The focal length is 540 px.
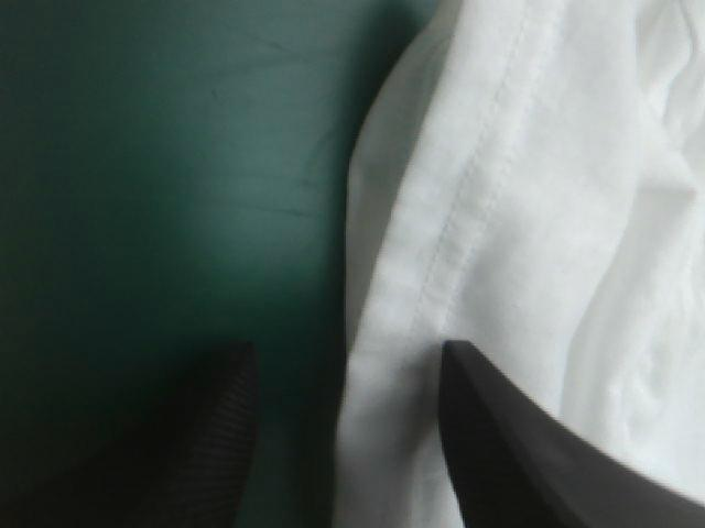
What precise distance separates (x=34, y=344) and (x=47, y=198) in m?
0.029

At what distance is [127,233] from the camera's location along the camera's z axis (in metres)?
0.111

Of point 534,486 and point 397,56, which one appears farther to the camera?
point 397,56

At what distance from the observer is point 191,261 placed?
116mm

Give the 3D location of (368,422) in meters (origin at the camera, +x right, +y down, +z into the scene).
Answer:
(0.004, 0.041, 0.120)

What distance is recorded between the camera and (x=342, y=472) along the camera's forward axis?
0.399 ft

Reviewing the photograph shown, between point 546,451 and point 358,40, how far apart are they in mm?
93

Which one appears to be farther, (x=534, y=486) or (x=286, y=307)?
(x=286, y=307)

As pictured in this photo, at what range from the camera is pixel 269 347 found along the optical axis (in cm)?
12.4

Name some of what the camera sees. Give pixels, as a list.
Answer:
- T-shirt (529, 198)

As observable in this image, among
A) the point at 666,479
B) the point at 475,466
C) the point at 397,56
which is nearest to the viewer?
the point at 475,466

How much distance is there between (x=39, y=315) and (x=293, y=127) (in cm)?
6.4

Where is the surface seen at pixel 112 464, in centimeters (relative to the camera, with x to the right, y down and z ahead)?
(-3.1, 3.0, 7.2)

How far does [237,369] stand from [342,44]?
0.075 m

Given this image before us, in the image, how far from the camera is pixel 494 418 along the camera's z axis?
85mm

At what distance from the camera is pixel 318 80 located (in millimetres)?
123

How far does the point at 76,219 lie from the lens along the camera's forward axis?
10.8 cm

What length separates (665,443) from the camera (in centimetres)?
17.7
